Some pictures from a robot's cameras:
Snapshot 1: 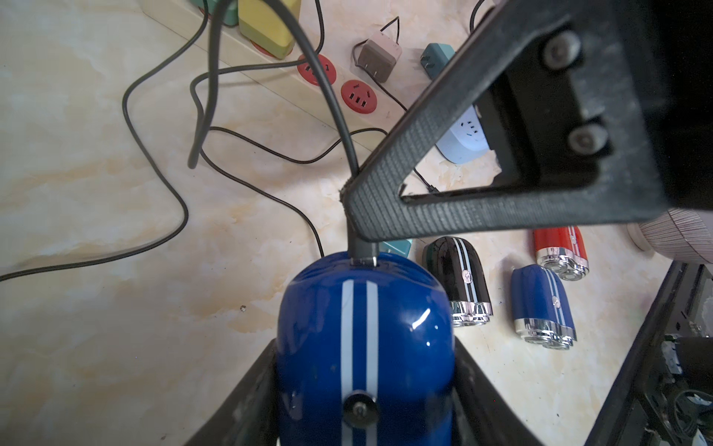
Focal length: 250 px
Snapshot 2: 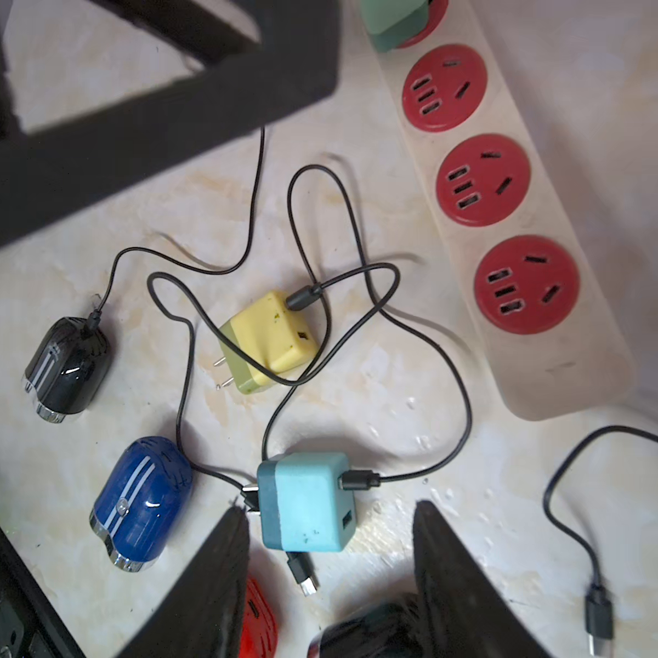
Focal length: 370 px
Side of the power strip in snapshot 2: right.
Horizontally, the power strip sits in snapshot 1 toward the left.
